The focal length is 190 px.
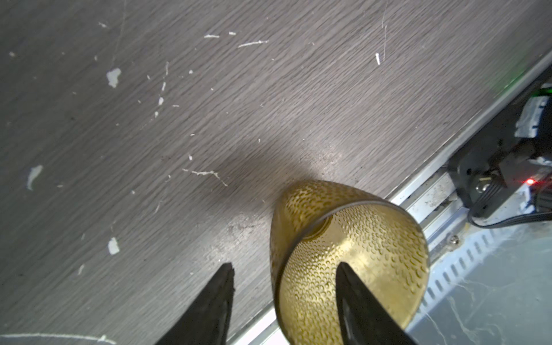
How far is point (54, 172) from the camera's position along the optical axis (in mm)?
121

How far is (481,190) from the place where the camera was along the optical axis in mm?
179

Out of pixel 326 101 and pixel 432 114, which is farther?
pixel 432 114

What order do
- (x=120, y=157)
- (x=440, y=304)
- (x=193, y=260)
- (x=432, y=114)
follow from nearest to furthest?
1. (x=120, y=157)
2. (x=193, y=260)
3. (x=432, y=114)
4. (x=440, y=304)

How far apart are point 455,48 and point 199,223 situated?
9.85 inches

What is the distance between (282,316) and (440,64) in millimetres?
211

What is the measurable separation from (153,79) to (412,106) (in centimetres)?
19.8

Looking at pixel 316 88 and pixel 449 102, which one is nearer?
pixel 316 88

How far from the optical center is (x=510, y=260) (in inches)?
8.44

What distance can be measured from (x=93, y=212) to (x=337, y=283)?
0.520ft

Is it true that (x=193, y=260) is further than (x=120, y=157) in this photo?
Yes

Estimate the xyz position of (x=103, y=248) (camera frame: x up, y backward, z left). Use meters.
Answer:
(-0.054, -0.133, 0.124)

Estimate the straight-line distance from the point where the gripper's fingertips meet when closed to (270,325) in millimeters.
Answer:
110

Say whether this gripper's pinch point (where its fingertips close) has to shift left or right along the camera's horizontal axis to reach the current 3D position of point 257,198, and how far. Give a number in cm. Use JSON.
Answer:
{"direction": "left", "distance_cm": 1.9}

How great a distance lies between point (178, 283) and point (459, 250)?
0.27m

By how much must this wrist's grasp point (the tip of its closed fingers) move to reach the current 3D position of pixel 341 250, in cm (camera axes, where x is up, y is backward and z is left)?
(-0.7, -4.5, -4.3)

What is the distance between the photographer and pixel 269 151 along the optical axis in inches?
5.74

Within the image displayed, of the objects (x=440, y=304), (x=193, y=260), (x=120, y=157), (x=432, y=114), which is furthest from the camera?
(x=440, y=304)

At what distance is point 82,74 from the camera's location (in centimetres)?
11.6

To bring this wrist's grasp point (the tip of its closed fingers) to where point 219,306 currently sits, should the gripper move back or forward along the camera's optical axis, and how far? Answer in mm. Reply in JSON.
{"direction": "back", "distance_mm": 18}

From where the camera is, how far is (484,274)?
20.8 cm

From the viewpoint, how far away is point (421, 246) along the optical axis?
0.09 meters

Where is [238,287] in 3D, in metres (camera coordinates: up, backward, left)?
(-0.093, -0.157, 0.036)

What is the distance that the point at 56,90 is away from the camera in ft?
0.38

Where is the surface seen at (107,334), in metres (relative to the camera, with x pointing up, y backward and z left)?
(-0.117, -0.142, 0.130)

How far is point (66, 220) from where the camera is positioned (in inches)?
4.96

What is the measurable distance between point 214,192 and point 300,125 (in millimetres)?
80
